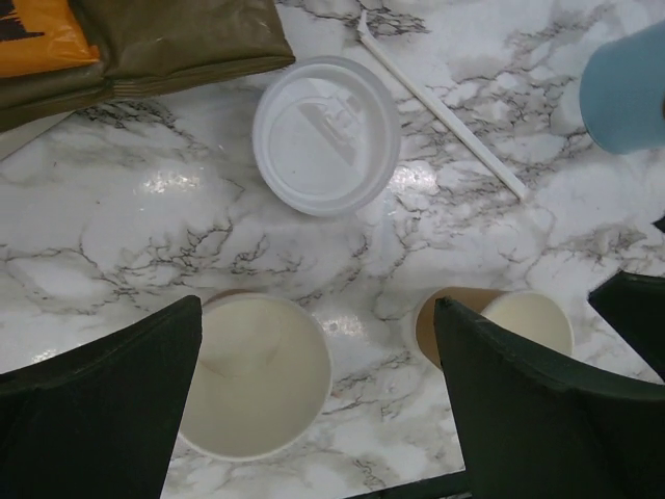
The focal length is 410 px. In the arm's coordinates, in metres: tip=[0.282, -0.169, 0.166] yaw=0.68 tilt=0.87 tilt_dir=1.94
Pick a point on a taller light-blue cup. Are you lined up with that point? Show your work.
Taller light-blue cup: at (621, 88)
Spot straight below the gripper: (254, 269)
Offset right in the picture ≈ 0.299 m
Offset up in the picture ≈ 0.145 m
Picture right, in the arm's axes = (cos(yaw), sin(yaw)) = (cos(0.68), sin(0.68)) = (0.778, 0.629)
Picture up, in the arm's axes = (-sin(yaw), cos(yaw)) = (-0.629, 0.778)
Move = offset right × picture right + offset up × picture up = 0.299 × (0.778, 0.629) + 0.145 × (-0.629, 0.778) = (0.141, 0.301) m
Goal = tip + move = (0.282, -0.169) + (0.141, 0.301) = (0.423, 0.132) m
Length of the move = √(0.141² + 0.301²) = 0.332 m
Lined up (within 0.02 m)? 0.332 ≥ 0.02, so no
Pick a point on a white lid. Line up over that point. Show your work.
White lid: at (326, 120)
Spot straight below the gripper: (254, 269)
Offset right in the picture ≈ 0.038 m
Offset up in the picture ≈ 0.096 m
Picture right, in the arm's axes = (cos(yaw), sin(yaw)) = (cos(0.68), sin(0.68)) = (0.778, 0.629)
Picture up, in the arm's axes = (-sin(yaw), cos(yaw)) = (-0.629, 0.778)
Move = offset right × picture right + offset up × picture up = 0.038 × (0.778, 0.629) + 0.096 × (-0.629, 0.778) = (-0.031, 0.099) m
Goal = tip + move = (0.282, -0.169) + (-0.031, 0.099) = (0.251, -0.070) m
Length of the move = √((-0.031)² + 0.099²) = 0.104 m
Lined up before moving (within 0.02 m)? 0.104 ≥ 0.02, so no
